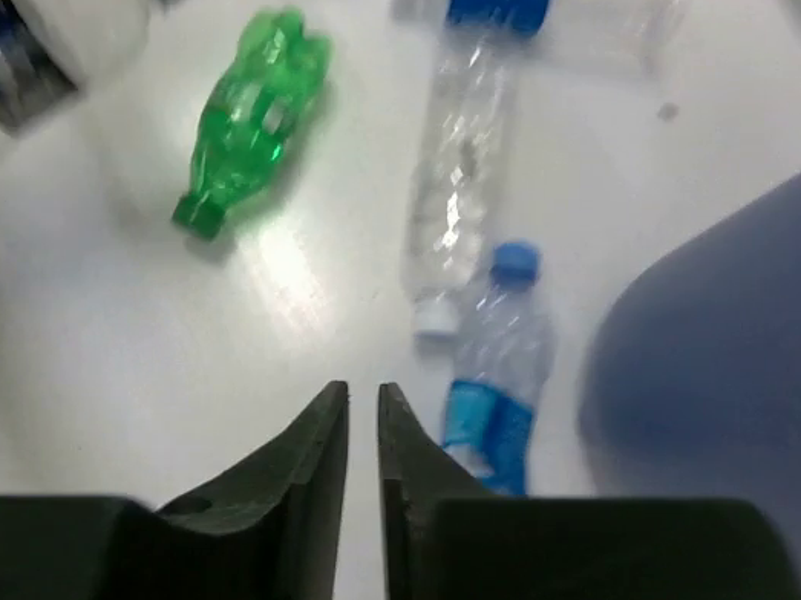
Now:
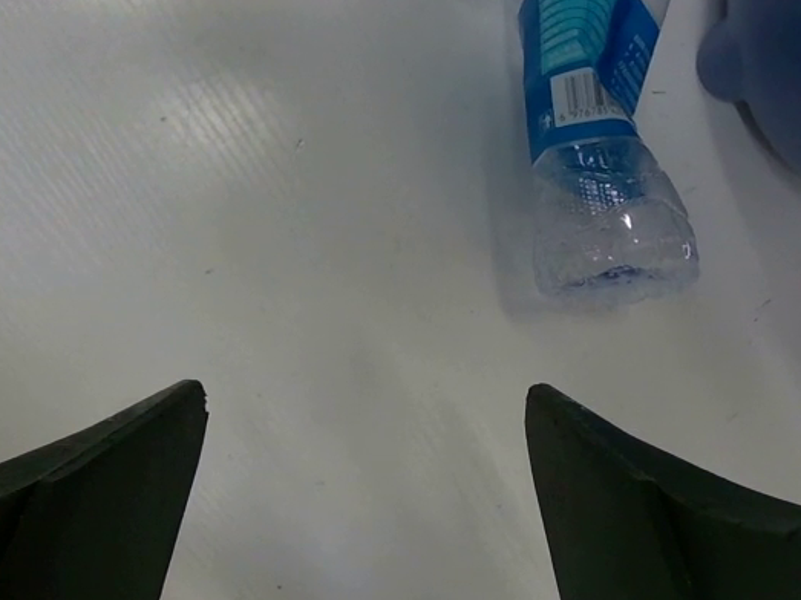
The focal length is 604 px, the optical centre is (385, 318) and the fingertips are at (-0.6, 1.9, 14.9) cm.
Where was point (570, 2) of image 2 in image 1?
[461, 405]
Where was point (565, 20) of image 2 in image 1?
[458, 415]
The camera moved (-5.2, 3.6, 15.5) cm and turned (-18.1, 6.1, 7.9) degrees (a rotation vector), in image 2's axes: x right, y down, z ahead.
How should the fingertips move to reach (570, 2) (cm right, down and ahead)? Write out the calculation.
Same point in image 1: (461, 405)
Lens distortion: small
Without the rotation = (461, 405) rotated by (18.1, -6.1, -7.9) degrees = (394, 206)
Shift in y = 206 - 2 = 204 px
Pixels from centre = 206 - 318 = -112 px
Depth = (focal length · move down - pixels from centre · move ahead) / shift = (604 · 3.6 - (-112) · 15.5) / 204 = (2174.4 - (-1736)) / 204 = 3910.4 / 204 = 19.2 cm
Right of the camera ≈ 5.9 cm
Down from the camera ≈ -10.2 cm
Offset = (right, down, depth) - fingertips = (5.9, -10.2, 19.2) - (-0.6, 1.9, 14.9) = (6.5, -12.1, 4.3) cm
Between the fingers? no
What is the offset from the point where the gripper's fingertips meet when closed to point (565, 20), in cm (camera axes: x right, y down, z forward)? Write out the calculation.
Same point in image 1: (458, 415)
Lens distortion: small
Without the rotation = (458, 415) rotated by (18.1, -6.1, -7.9) degrees = (392, 217)
Shift in y = 217 - 20 = 197 px
Pixels from centre = 217 - 318 = -101 px
Depth = (focal length · move down - pixels from centre · move ahead) / shift = (604 · 3.6 - (-101) · 15.5) / 197 = (2174.4 - (-1565.5)) / 197 = 3739.9 / 197 = 19.0 cm
Right of the camera = (x - centre x) · depth / focal length = (565 - 385) · 19.0 / 604 = 5.7 cm
Down from the camera = (y - centre y) · depth / focal length = (20 - 318) · 19.0 / 604 = -9.4 cm
Offset = (right, down, depth) - fingertips = (5.7, -9.4, 19.0) - (-0.6, 1.9, 14.9) = (6.3, -11.3, 4.1) cm
Between the fingers? no
